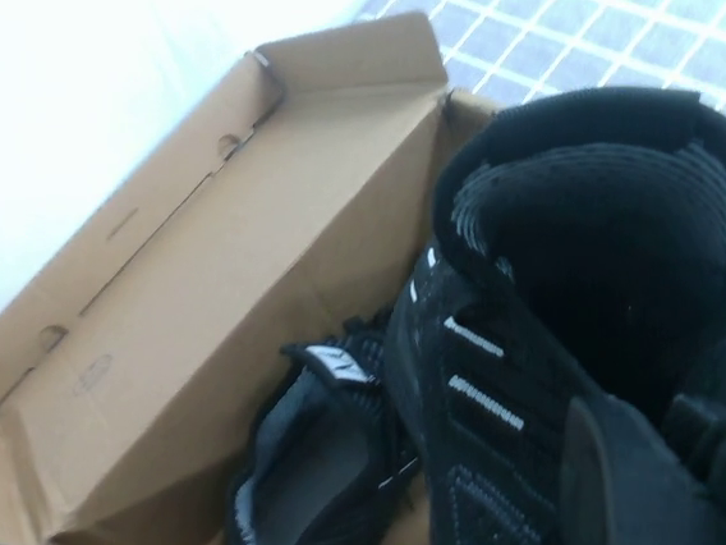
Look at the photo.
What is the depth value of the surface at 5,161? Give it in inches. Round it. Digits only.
19
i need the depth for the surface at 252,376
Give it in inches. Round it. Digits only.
16
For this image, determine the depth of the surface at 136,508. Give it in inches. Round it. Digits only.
16
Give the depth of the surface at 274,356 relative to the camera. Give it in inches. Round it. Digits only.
17
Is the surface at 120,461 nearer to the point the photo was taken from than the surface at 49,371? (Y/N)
Y.
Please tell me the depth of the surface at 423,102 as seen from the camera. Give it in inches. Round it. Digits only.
17
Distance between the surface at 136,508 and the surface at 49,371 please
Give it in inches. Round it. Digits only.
6
